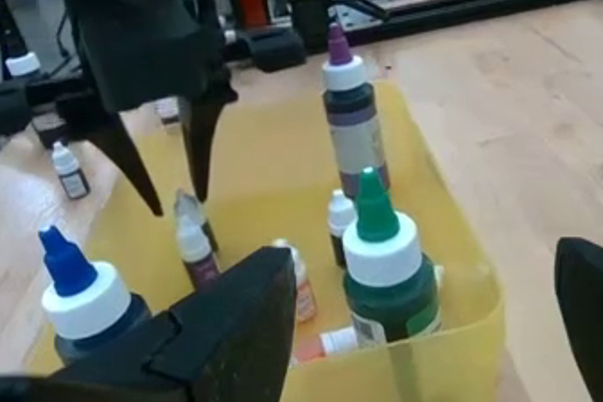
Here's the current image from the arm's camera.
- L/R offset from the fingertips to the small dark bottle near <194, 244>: Left by 4.4 inches
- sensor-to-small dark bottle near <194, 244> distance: 13.1 inches
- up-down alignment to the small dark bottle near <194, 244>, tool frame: Down by 4.2 inches
